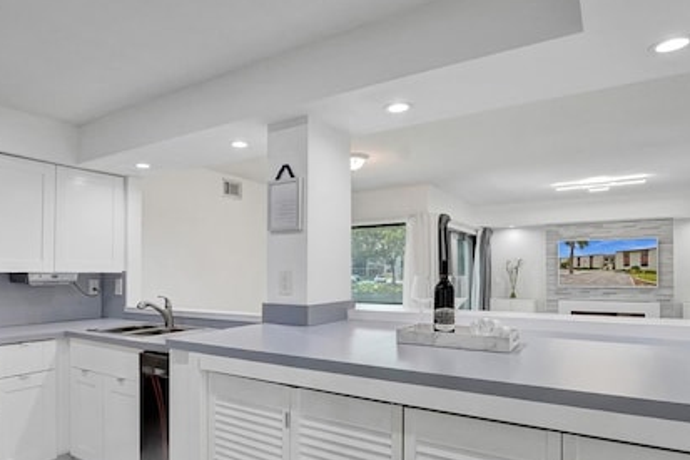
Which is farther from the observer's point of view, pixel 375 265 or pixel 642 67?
pixel 375 265

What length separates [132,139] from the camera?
2.94m

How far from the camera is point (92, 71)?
245 cm

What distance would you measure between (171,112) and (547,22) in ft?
6.46

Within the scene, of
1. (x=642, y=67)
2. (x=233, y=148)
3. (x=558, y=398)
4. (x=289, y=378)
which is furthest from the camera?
(x=233, y=148)

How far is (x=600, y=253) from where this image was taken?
281 inches

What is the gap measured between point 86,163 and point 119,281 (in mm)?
961

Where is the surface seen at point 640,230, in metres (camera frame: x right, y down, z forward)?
(3.96, 0.05, 6.89)

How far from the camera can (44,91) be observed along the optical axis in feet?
8.75

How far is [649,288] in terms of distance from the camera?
6827 mm

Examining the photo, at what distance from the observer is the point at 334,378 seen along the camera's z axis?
138 centimetres

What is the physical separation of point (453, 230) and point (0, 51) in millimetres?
5258

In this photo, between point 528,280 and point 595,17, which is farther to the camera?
point 528,280

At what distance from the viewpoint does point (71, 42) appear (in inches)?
84.9

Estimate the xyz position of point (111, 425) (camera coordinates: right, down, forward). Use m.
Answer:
(-1.39, 1.16, 2.55)

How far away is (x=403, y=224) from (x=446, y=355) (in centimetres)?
440

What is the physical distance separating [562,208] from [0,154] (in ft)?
22.4

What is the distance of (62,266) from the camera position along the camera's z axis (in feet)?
10.3

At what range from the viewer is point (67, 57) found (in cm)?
230

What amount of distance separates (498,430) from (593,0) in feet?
4.11

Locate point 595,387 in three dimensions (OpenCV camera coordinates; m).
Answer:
(0.56, 0.36, 1.10)

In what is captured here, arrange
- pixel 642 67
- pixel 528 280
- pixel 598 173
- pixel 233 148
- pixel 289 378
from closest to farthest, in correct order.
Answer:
pixel 289 378 → pixel 642 67 → pixel 233 148 → pixel 598 173 → pixel 528 280

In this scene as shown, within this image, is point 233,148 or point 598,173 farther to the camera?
point 598,173
